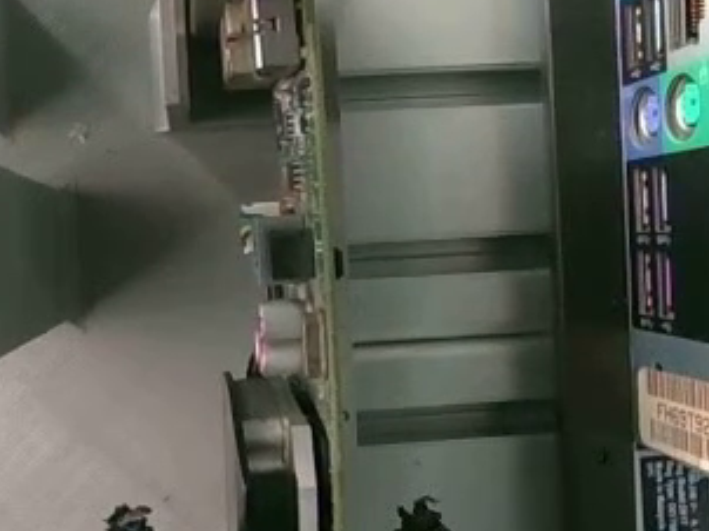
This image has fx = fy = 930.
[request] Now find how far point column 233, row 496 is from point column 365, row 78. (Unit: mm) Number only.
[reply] 114
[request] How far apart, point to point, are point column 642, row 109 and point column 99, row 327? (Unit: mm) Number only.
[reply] 127
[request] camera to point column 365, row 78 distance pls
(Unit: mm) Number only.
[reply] 221
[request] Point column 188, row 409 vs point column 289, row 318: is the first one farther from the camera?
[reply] Yes.
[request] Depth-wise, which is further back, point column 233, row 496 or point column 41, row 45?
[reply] point column 41, row 45
